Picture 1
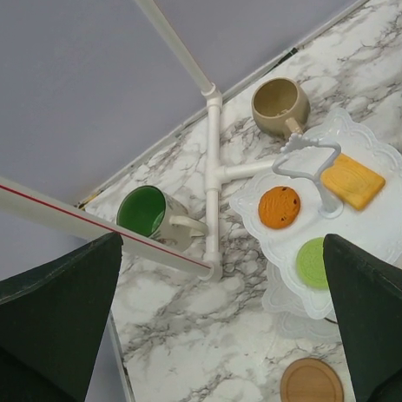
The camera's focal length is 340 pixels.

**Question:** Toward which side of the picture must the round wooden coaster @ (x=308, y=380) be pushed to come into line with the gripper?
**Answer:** left

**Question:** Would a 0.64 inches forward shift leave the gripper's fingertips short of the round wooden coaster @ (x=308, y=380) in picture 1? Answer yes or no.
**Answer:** Yes

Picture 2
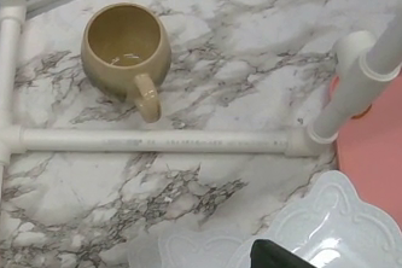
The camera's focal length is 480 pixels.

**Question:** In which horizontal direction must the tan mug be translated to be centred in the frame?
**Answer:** right

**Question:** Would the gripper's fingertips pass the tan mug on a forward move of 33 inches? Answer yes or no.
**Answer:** Yes

